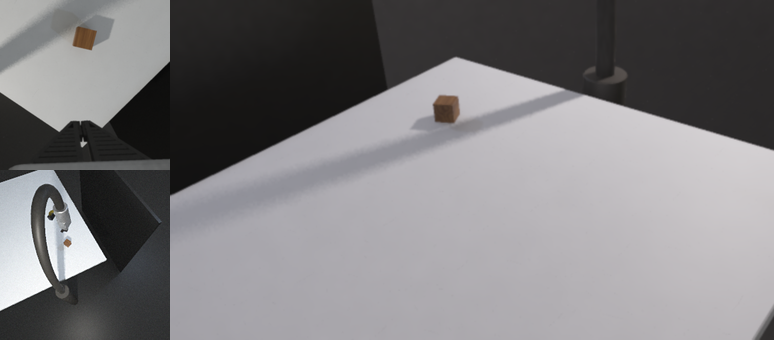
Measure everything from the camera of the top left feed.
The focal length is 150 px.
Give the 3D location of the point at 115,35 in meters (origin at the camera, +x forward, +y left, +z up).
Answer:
(0.352, -0.069, 0.114)

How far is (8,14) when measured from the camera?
30.4 cm

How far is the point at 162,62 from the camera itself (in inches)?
15.33

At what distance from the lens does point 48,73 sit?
0.36m

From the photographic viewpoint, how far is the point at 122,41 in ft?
1.18

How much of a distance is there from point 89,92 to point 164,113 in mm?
472

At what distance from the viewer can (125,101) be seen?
1.345 ft

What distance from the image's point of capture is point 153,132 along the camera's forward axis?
0.68 meters

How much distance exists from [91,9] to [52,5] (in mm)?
85

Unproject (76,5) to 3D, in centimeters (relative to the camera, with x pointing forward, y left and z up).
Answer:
(32.0, 2.0, 17.0)

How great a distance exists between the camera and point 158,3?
344 millimetres

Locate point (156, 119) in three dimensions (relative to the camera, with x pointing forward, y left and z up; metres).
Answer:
(0.714, -0.316, -0.155)

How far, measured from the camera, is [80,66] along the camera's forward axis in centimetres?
36.3

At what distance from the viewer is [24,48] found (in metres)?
0.33

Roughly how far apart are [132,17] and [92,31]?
10.5 cm
